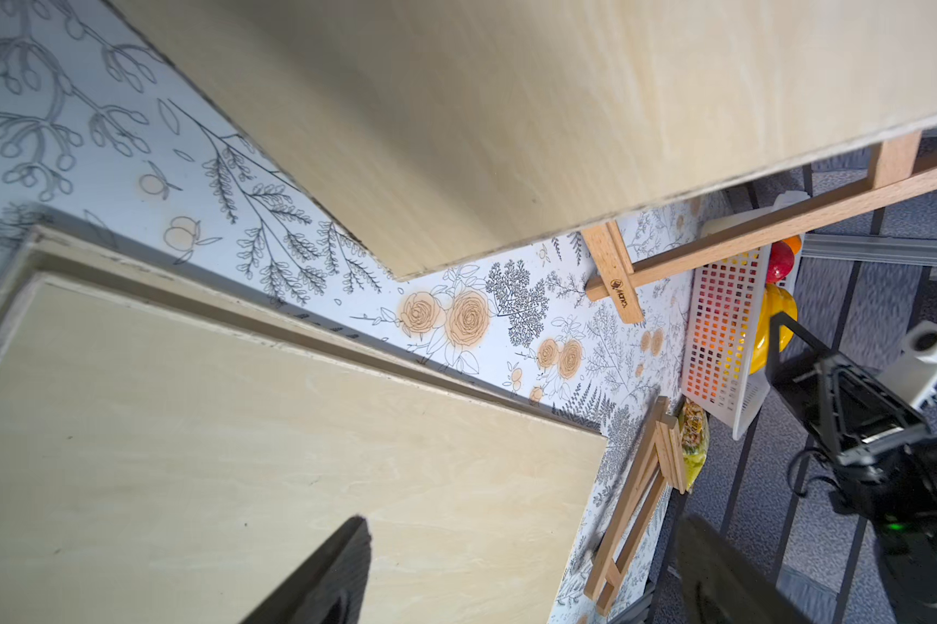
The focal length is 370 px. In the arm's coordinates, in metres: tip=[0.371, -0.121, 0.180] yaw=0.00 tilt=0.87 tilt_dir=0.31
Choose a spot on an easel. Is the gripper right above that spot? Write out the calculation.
Easel: pixel (903, 177)
Spot straight below the gripper: (313, 383)
Offset right in the picture ≈ 0.275 m
Offset up in the picture ≈ 0.100 m
Picture right, in the arm's axes = (cos(yaw), sin(yaw)) = (cos(0.00), sin(0.00)) = (1.000, 0.000)
Picture up, in the arm's axes = (-sin(yaw), cos(yaw)) = (0.000, 1.000)
Move = offset right × picture right + offset up × picture up = 0.275 × (1.000, 0.000) + 0.100 × (0.000, 1.000) = (0.275, 0.100) m
New position = tip + move = (0.371, -0.121) + (0.275, 0.100) = (0.646, -0.021) m
Distance to move = √(0.275² + 0.100²) = 0.293 m
Lined up (within 0.02 m)? 0.293 ≥ 0.02, so no
